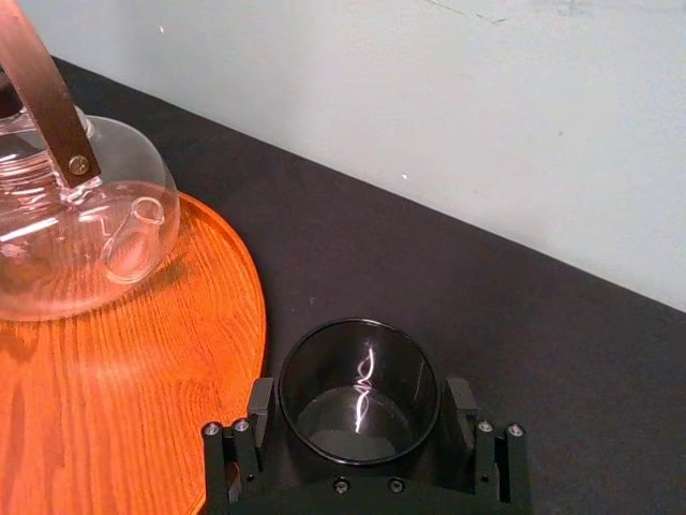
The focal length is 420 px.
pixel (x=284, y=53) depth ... 353 mm.
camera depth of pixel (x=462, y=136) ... 304 mm.
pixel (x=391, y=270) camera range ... 299 mm.
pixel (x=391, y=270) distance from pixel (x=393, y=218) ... 60 mm.
